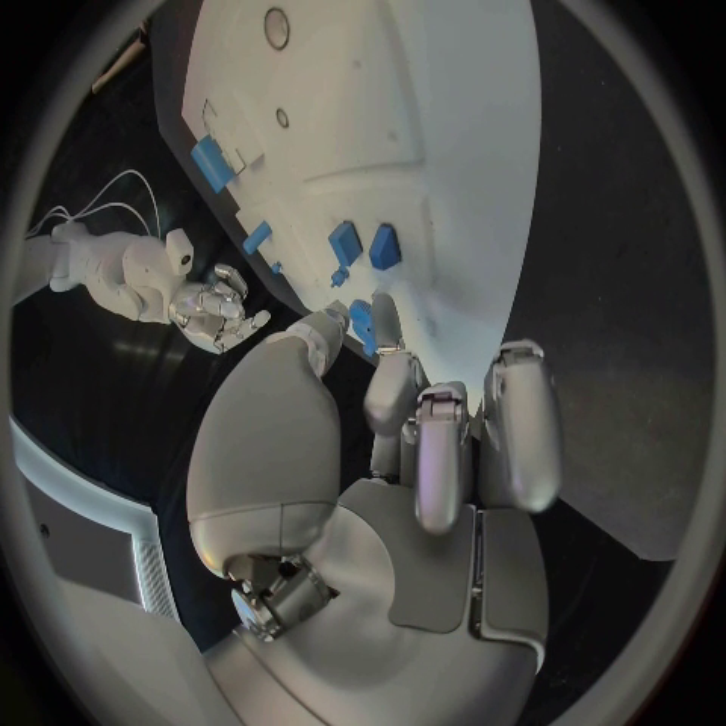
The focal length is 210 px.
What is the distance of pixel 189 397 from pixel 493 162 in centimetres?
137.8

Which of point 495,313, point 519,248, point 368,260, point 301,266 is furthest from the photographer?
point 301,266

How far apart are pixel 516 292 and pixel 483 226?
3.6 cm

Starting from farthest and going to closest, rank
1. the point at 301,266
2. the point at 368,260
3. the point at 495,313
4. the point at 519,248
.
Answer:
1. the point at 301,266
2. the point at 368,260
3. the point at 495,313
4. the point at 519,248

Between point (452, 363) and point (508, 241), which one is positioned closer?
point (508, 241)

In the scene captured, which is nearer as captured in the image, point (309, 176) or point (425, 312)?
point (309, 176)

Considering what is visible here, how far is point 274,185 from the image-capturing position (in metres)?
0.168

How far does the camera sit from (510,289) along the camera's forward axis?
9.4 centimetres

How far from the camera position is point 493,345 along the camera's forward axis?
0.130 meters

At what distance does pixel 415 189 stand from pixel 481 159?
0.125 ft

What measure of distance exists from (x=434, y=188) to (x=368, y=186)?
44 millimetres

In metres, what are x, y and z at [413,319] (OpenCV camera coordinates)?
(0.044, -0.031, 0.183)

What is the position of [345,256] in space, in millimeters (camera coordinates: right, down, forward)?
(-14, -61, 139)

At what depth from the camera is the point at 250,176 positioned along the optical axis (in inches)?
7.10

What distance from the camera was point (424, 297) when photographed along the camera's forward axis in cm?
15.2

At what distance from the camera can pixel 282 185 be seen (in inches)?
6.31

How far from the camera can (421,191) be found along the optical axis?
90 millimetres

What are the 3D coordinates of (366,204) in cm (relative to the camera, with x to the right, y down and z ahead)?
(0.1, -7.8, 11.3)

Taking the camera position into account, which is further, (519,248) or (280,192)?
(280,192)

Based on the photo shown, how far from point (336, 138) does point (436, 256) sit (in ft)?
0.267

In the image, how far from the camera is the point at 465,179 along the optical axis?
0.071 metres

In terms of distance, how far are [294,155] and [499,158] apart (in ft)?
0.436

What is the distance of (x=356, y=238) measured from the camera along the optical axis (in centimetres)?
13.9
